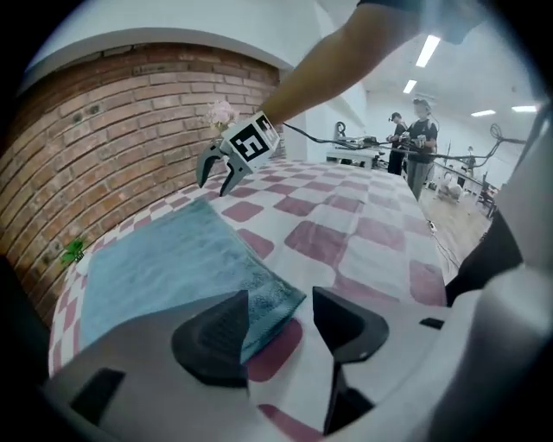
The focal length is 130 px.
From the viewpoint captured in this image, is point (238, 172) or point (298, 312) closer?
point (298, 312)

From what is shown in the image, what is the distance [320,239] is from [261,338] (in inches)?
5.81

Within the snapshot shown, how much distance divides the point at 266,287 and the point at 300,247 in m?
0.074

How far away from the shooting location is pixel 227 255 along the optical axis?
0.179 m

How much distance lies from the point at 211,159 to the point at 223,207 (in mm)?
115

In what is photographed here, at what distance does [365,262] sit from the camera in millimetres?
148

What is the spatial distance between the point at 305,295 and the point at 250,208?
0.711ft

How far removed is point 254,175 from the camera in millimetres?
517

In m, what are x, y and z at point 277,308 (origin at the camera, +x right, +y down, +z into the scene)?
(-0.002, 0.084, 0.115)

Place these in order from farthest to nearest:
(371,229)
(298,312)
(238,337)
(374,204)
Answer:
(374,204), (371,229), (298,312), (238,337)

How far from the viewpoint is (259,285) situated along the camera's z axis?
0.138 metres

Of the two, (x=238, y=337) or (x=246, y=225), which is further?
(x=246, y=225)

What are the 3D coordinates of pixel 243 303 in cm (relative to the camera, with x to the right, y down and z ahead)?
(-2.5, 5.4, 7.9)

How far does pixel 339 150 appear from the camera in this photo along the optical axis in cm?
125.1

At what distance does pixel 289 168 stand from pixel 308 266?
1.679 ft

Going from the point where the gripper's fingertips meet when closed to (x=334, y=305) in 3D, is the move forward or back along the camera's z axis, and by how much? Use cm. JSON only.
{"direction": "back", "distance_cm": 4.4}

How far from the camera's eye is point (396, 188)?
340 mm

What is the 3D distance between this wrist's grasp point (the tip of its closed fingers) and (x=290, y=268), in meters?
0.045

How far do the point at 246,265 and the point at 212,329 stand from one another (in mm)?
113

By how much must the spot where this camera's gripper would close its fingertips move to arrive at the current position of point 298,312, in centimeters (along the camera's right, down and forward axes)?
(1.1, 3.3, 0.2)

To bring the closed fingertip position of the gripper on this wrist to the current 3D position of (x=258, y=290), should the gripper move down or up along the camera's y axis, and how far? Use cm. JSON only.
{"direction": "down", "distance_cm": 2.0}

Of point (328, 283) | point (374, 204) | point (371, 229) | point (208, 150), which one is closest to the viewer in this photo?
point (328, 283)

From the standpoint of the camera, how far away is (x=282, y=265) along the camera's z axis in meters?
0.159

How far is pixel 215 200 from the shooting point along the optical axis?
34.2 cm

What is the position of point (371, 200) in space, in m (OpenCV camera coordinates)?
(0.228, -0.057, 0.279)

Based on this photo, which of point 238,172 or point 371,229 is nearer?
point 371,229

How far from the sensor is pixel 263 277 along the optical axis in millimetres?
146
